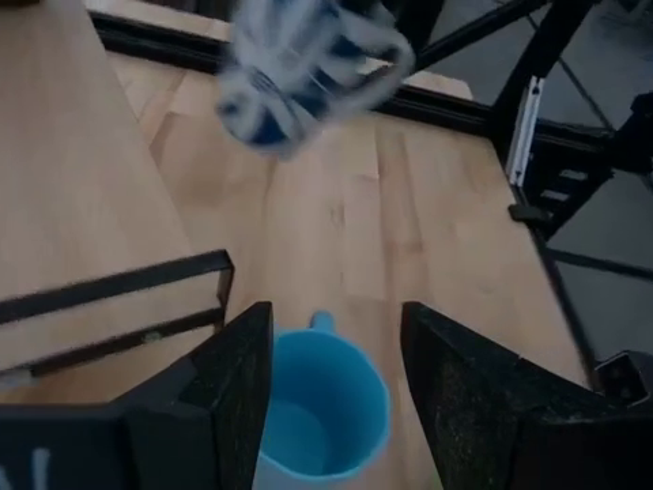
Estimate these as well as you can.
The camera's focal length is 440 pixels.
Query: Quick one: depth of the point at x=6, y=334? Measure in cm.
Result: The camera is 16.9 cm from the point at x=6, y=334.
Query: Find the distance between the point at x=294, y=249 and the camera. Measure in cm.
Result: The point at x=294, y=249 sits about 44.7 cm away.
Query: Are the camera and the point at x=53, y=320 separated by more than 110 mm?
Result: yes
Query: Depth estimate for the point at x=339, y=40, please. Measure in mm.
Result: I'd estimate 205 mm.
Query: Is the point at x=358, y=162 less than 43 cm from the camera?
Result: no
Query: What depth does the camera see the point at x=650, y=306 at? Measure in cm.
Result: Approximately 189.1 cm.
